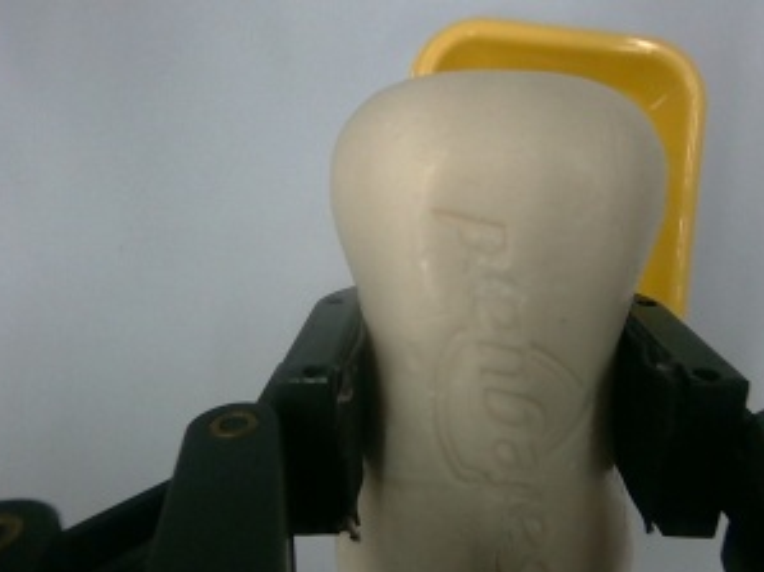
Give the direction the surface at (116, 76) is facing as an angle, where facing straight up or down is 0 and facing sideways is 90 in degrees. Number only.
0
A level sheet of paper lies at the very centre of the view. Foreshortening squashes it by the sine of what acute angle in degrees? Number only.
88
